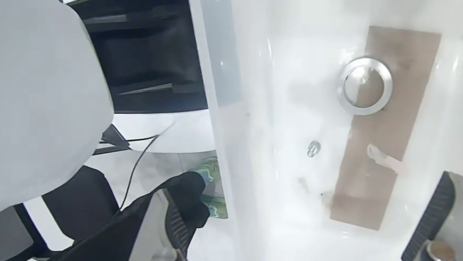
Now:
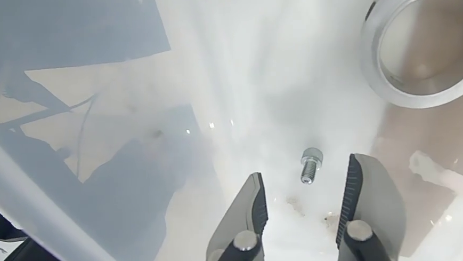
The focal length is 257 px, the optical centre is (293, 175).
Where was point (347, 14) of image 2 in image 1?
[331, 75]
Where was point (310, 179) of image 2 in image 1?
[312, 157]
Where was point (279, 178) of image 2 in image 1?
[296, 162]
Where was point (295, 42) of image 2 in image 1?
[309, 86]
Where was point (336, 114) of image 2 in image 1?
[327, 121]
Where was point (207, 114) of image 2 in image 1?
[262, 120]
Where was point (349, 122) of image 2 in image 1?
[333, 126]
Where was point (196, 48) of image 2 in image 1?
[263, 86]
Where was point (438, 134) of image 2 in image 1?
[379, 133]
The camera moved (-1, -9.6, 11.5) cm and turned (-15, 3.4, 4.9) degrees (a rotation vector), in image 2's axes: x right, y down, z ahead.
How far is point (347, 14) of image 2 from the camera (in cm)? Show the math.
Match in image 1: (331, 75)
Lens distortion: small
With the camera's turn undone = (331, 75) rotated by (15, -3.4, -4.9) degrees = (307, -15)
Shift in x = 307 - 347 = -40 px
Pixels from centre = 307 - 293 = 14 px
Depth = (focal length · move right - pixels from centre · move ahead) / shift = (257 · (-1) - 14 · 11.5) / (-40) = (-257 - 161) / (-40) = -418 / (-40) = 10.4 cm
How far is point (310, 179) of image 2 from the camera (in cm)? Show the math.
Match in image 1: (312, 157)
Lens distortion: small
With the camera's turn undone = (312, 157) rotated by (15, -3.4, -4.9) degrees = (293, 86)
Shift in y = 86 - 179 = -93 px
Pixels from centre = 86 - 175 = -89 px
Depth = (focal length · move down - pixels from centre · move ahead) / shift = (257 · (-9.6) - (-89) · 11.5) / (-93) = (-2467.2 - (-1023.5)) / (-93) = -1443.7 / (-93) = 15.5 cm
